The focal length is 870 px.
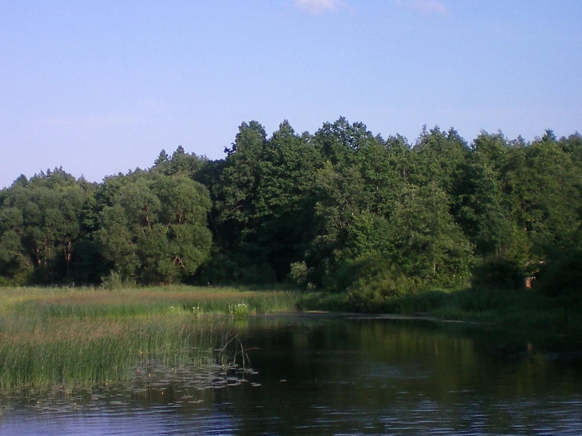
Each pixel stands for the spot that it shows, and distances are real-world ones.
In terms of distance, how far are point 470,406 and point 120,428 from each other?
21.5 feet

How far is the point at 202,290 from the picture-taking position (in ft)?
177

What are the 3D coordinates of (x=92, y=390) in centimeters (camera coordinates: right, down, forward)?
(-451, 393, 1940)

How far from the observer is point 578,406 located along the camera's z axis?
1660cm

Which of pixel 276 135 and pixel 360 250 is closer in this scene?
pixel 360 250

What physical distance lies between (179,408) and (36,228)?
59942 millimetres

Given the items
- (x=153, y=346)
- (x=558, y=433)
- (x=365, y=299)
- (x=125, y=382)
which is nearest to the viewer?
(x=558, y=433)

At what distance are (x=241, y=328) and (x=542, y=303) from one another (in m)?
12.5

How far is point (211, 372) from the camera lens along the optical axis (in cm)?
2217

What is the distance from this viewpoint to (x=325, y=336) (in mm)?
33062

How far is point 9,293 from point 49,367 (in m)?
28.4

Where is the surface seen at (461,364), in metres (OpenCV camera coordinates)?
(4.46, 3.85, 23.19)

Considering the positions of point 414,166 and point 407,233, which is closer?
point 407,233

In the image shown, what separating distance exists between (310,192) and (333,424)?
51948 mm

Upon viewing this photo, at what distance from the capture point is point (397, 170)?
61214mm

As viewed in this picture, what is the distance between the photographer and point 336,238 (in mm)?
55942

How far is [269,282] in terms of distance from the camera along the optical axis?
6540 centimetres

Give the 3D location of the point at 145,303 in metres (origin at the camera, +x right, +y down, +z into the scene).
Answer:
(-7.01, 4.11, 41.21)

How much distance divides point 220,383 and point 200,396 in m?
1.99

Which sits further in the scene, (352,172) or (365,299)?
(352,172)

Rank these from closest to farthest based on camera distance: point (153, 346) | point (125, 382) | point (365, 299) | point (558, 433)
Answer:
point (558, 433) → point (125, 382) → point (153, 346) → point (365, 299)

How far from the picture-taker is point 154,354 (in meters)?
25.5

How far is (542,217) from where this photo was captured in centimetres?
5998
